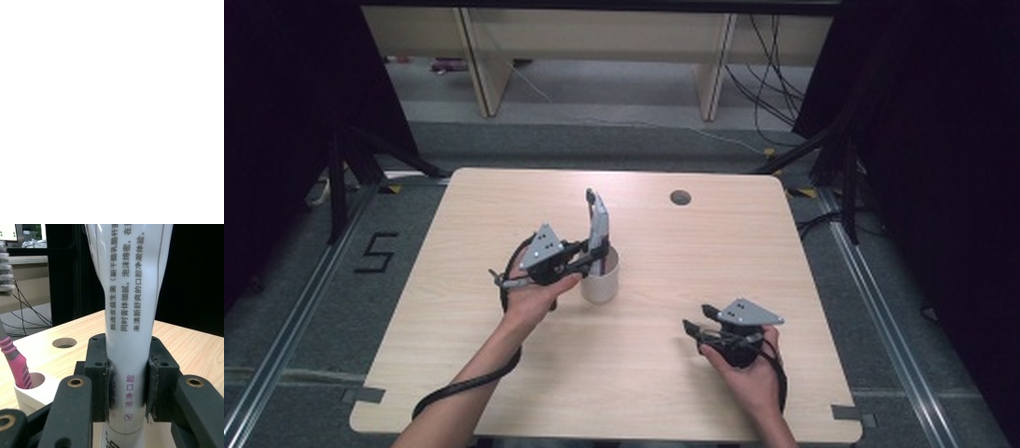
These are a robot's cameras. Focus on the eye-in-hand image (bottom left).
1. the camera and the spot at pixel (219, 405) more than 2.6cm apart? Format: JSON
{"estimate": true}
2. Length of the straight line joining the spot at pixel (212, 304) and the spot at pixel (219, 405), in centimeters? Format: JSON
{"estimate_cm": 105.2}
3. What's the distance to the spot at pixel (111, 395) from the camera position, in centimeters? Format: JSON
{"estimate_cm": 8.7}
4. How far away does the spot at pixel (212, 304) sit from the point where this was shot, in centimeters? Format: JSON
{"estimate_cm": 99.3}
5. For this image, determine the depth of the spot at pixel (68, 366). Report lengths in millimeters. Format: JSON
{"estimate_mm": 331}
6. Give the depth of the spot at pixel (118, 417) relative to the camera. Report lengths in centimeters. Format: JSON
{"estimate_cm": 8.8}
